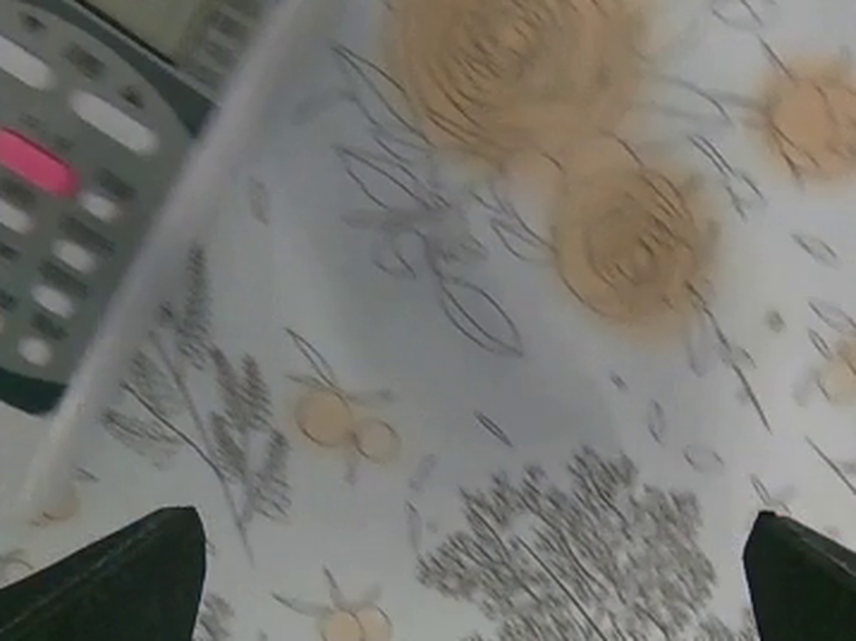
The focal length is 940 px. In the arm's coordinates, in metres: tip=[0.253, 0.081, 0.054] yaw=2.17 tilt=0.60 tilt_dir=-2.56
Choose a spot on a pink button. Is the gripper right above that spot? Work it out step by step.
Pink button: at (15, 151)
Where the gripper would land: (475, 461)
Error right in the image ≈ -0.076 m
Error up in the image ≈ 0.059 m
Image right, in the arm's axes = (cos(yaw), sin(yaw)) = (cos(2.17), sin(2.17)) = (-0.564, 0.826)
Image up, in the arm's axes = (-sin(yaw), cos(yaw)) = (-0.826, -0.564)
Move = error right * image right + error up * image up = -0.076 * (-0.564, 0.826) + 0.059 * (-0.826, -0.564) = (-0.006, -0.096) m
New position = tip + move = (0.253, 0.081) + (-0.006, -0.096) = (0.247, -0.015) m
Length of the move = sqrt((-0.006)^2 + (-0.096)^2) = 0.096 m
Lined up (within 0.02 m)? 0.096 >= 0.02, so no
